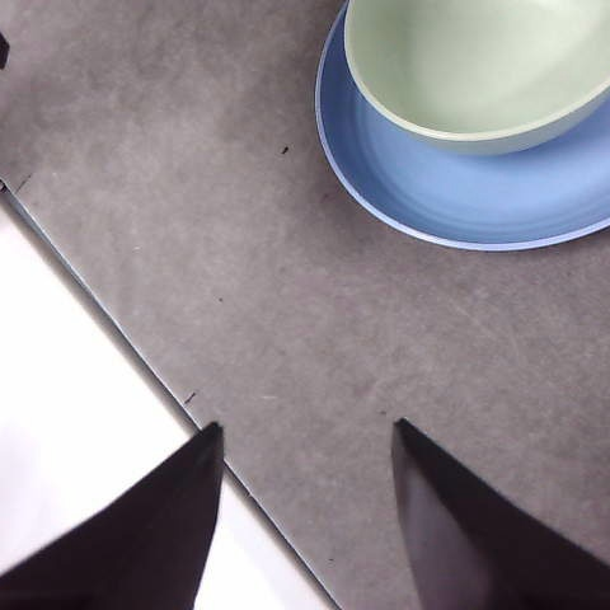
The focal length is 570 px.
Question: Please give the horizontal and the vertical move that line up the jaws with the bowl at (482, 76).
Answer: Right: 9.4 cm, up: 7.4 cm

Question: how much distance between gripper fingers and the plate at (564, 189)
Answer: 20.8 cm

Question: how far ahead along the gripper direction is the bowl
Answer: 22.5 cm

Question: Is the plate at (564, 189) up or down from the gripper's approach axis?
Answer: Up

